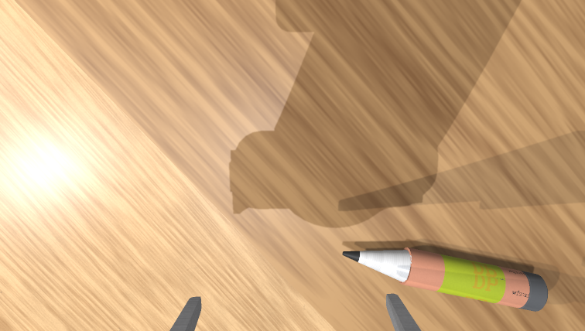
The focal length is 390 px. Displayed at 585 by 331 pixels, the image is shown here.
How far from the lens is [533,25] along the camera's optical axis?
183 mm

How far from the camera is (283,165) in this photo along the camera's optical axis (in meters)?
0.20

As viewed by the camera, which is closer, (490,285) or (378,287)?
(490,285)

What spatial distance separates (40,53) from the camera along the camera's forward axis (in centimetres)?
18.7

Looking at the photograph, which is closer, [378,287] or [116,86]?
[116,86]

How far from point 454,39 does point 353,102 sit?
0.06 metres

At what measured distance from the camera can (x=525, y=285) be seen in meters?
0.19

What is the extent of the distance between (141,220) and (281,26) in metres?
0.12

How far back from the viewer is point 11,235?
0.21 meters

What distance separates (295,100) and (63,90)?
115mm

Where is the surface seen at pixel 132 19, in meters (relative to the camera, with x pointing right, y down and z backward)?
(-0.076, -0.070, -0.183)

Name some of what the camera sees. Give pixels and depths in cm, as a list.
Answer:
- marker (457, 277): 19.0 cm

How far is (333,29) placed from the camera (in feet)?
0.60

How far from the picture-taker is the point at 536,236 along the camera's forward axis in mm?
205

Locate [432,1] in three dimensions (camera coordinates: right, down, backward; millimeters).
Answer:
(66, -78, -181)

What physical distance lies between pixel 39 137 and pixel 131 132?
0.05 m

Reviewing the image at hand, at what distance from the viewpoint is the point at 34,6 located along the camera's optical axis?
182mm
